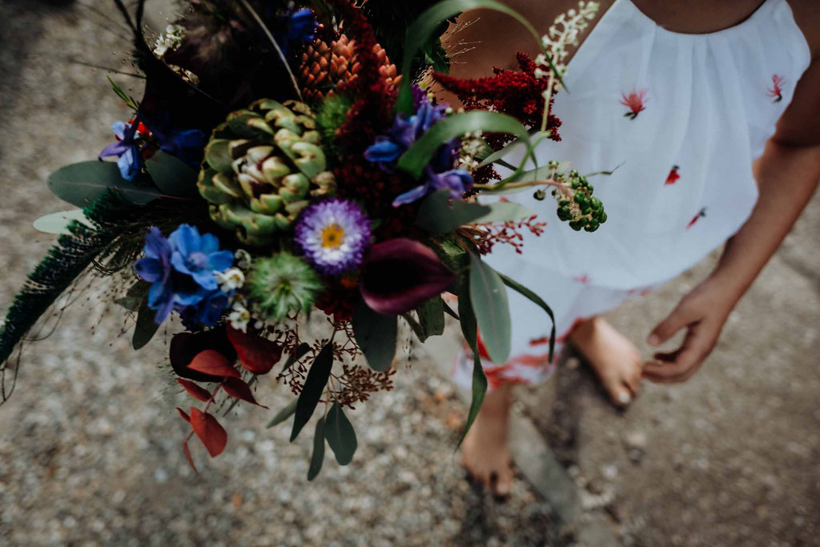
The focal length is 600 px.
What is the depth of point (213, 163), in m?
0.347
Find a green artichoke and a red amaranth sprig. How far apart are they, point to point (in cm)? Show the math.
Green artichoke: at (264, 170), depth ≈ 33.6 cm
Red amaranth sprig: at (507, 96), depth ≈ 38.1 cm
Gap across the image ≈ 15.5 cm
Depth gap = 38.1 − 33.6 = 4.5 cm
Distance = √(gap across the image² + depth gap²) = √(15.5² + 4.5²) = 16.1 cm
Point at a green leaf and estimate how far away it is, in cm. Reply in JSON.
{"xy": [477, 366], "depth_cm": 42.1}
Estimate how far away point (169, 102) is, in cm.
37.0
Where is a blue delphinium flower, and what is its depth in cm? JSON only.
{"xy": [407, 138], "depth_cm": 34.4}
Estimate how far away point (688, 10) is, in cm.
55.1
